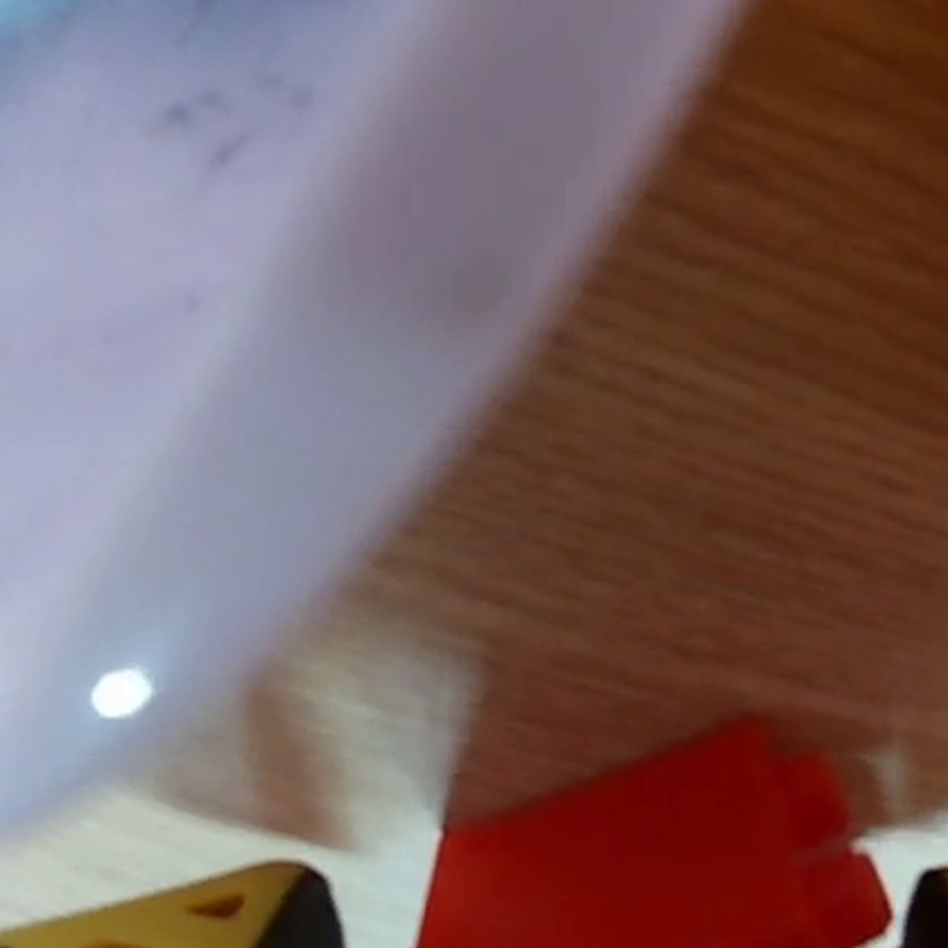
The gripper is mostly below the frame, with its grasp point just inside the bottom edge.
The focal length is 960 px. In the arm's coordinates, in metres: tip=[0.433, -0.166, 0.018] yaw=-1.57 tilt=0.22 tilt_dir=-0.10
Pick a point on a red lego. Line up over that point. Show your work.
Red lego: pixel (652, 942)
Spot straight below the gripper: (636, 916)
Offset right in the picture ≈ 0.001 m
Offset up in the picture ≈ 0.013 m (measured in the arm's xy plane; from this camera angle, the point appears below the landing spot)
Picture right, in the arm's axes = (cos(yaw), sin(yaw)) = (cos(-1.57), sin(-1.57)) = (0.001, -1.000)
Picture up, in the arm's axes = (-sin(yaw), cos(yaw)) = (1.000, 0.001)
Move = offset right × picture right + offset up × picture up = 0.001 × (0.001, -1.000) + 0.013 × (1.000, 0.001) = (0.013, -0.001) m
New position = tip + move = (0.433, -0.166) + (0.013, -0.001) = (0.446, -0.167) m
Length of the move = √(0.013² + (-0.001)²) = 0.013 m
Already lined up (within 0.02 m)? 0.013 < 0.02, so yes
